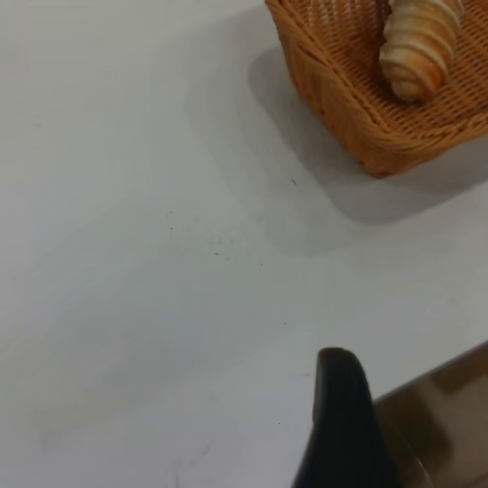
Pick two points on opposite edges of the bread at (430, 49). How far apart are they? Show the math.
Actual span ≈ 5.6 cm
Edge pixels: (386, 41), (455, 54)
Apparent span = √((455 − 386)² + (54 − 41)²) = 70 px
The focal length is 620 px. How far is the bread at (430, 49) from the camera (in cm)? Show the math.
Depth = focal length × actual span ÷ apparent span = 620 × 5.6 ÷ 70 = 49.6 cm
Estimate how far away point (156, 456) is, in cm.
40.5
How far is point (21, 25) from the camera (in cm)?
58.0
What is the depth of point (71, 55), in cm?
56.5
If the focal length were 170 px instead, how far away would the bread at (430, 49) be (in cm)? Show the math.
Depth = focal length × actual span ÷ apparent span = 170 × 5.6 ÷ 70 = 13.6 cm
